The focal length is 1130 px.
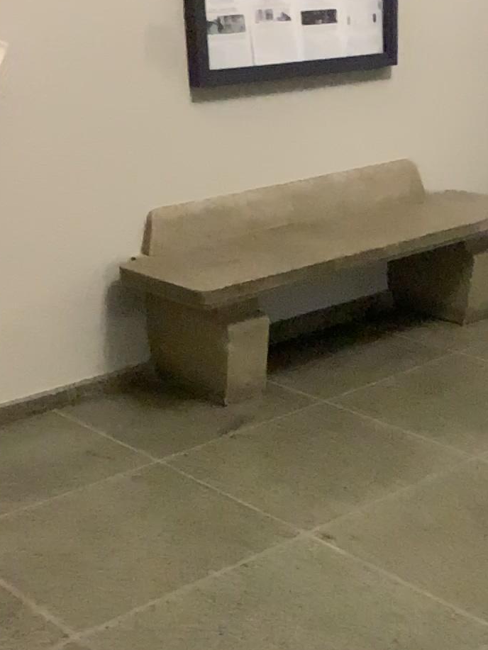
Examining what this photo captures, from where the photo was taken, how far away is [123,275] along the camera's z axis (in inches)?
156

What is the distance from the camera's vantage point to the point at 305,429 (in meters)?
3.62

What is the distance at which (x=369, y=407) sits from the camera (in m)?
3.76

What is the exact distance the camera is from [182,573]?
2.76m

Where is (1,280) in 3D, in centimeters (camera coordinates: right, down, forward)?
(-77, -14, 374)

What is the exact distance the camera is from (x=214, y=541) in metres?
2.92

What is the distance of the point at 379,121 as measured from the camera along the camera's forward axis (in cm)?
463

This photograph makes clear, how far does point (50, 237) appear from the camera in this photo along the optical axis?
382cm

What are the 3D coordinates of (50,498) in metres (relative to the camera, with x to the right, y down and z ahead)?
(-0.55, 0.49, 3.22)

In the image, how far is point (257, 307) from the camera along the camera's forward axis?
398cm

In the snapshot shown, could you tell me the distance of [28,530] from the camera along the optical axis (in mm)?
3035

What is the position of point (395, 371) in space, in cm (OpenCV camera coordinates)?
(55, 17, 409)
